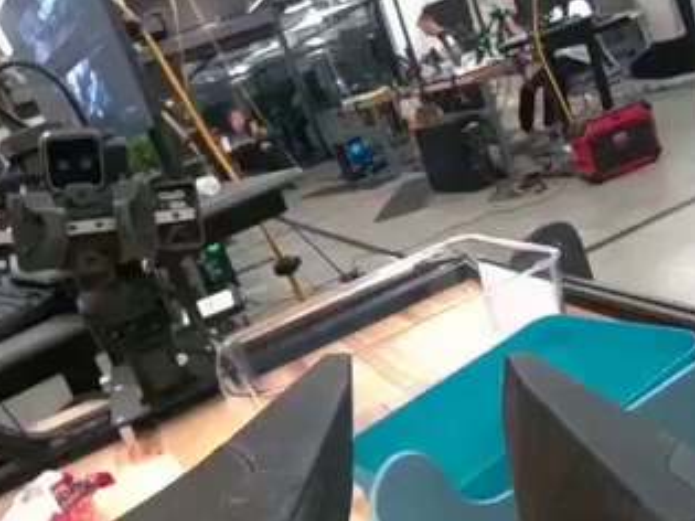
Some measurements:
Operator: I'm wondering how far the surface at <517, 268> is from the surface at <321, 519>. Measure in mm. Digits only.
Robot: 488
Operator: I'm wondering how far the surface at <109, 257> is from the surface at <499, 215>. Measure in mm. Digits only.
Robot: 3762
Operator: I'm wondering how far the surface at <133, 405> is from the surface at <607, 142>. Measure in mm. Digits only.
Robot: 3892
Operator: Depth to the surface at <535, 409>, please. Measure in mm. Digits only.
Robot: 88
